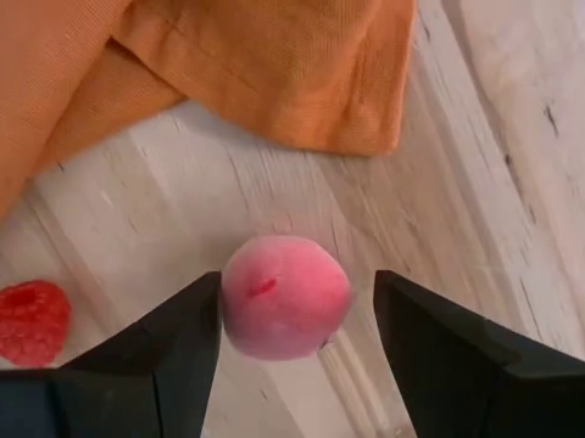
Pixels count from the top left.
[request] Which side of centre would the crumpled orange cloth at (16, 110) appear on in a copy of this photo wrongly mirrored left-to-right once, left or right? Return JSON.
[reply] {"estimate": "right"}
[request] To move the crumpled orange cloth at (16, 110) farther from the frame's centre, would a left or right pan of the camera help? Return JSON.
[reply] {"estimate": "right"}
